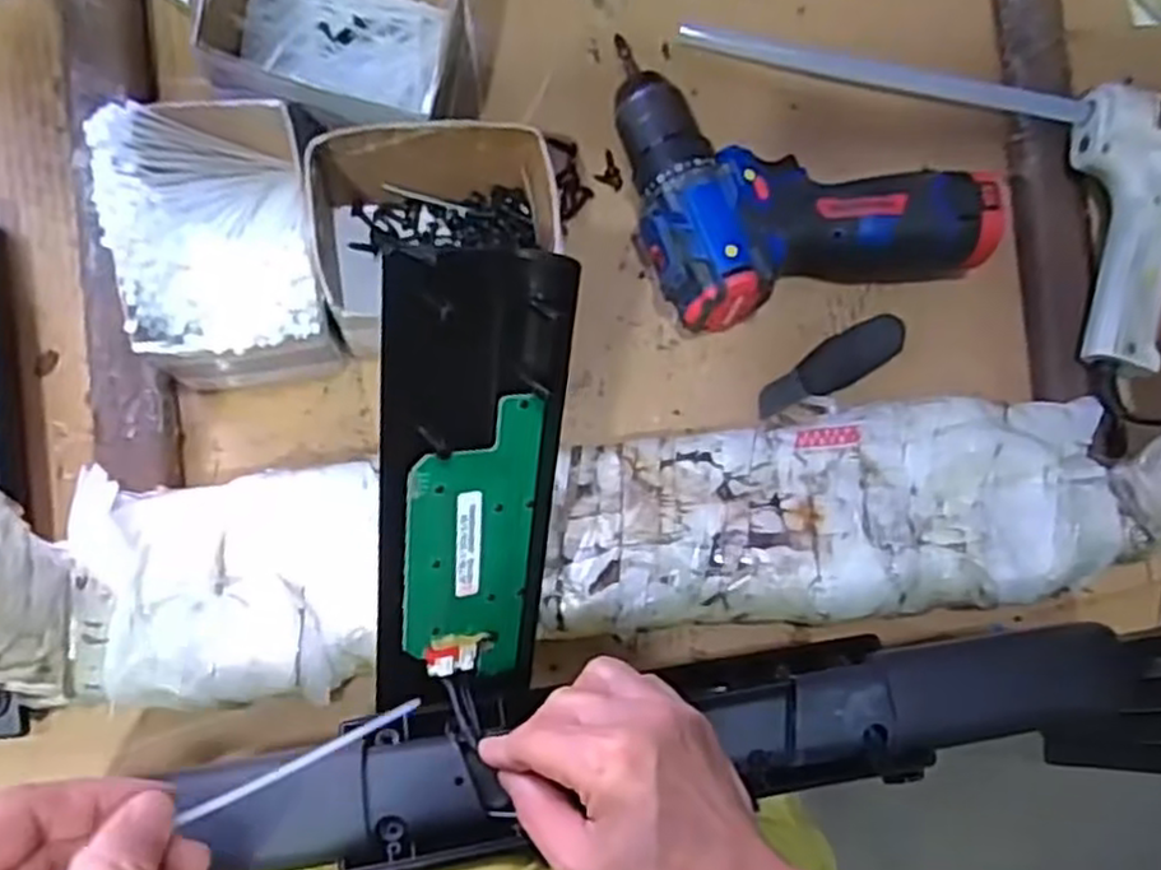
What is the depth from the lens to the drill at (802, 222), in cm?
51.9
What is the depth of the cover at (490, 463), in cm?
35.6
